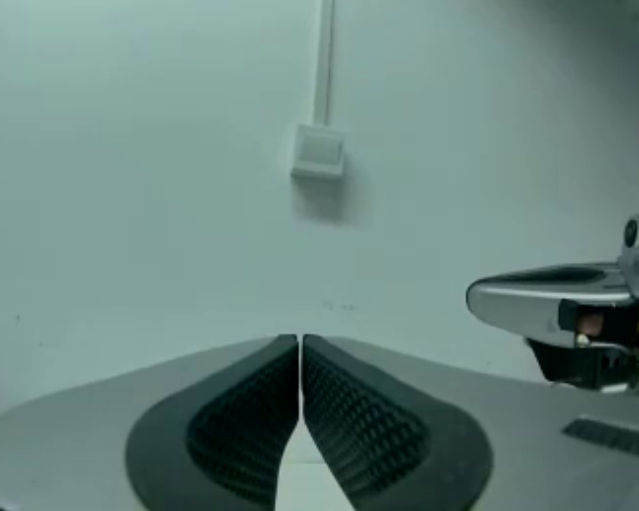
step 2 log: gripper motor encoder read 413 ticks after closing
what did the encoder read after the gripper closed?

413 ticks

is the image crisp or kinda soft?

It's a bit soft and grainy, with a greenish tint.

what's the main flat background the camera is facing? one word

Wall

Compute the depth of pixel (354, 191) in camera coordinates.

0.532 m

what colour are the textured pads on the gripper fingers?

The textured pads are black.

